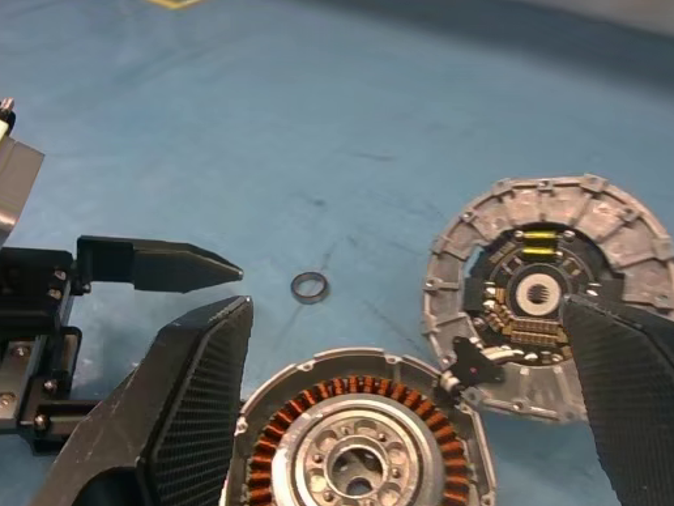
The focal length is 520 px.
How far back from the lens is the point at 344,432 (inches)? 7.7 inches.
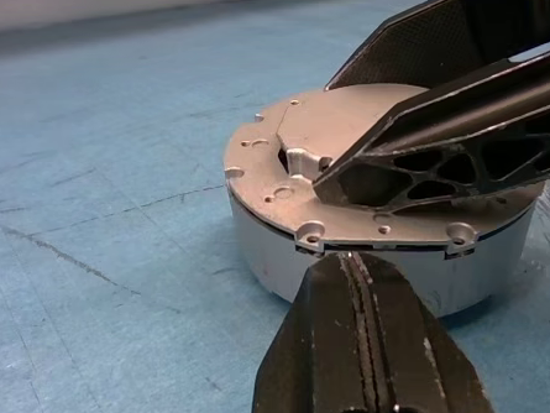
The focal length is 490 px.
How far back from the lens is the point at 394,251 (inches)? 4.4 inches.
